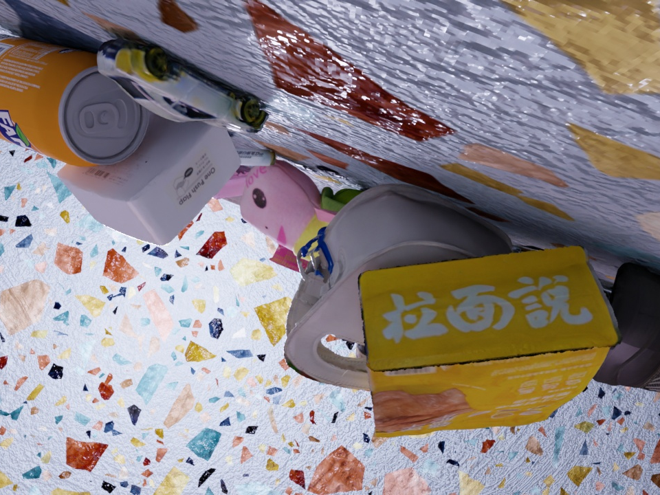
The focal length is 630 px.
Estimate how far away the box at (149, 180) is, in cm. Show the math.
Opposite edges: (100, 223), (205, 123)
Physical size ≈ 11.5 cm
Apparent size = √((205 - 100)² + (223 - 123)²) = 145 px
Distance from the camera = focal length × physical size / apparent size = 630 × 11.5 / 145 = 50.0 cm
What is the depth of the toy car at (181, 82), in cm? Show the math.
Opposite edges: (98, 49), (256, 132)
Physical size ≈ 10.9 cm
Apparent size = √((256 - 98)² + (132 - 49)²) = 178 px
Distance from the camera = focal length × physical size / apparent size = 630 × 10.9 / 178 = 38.6 cm
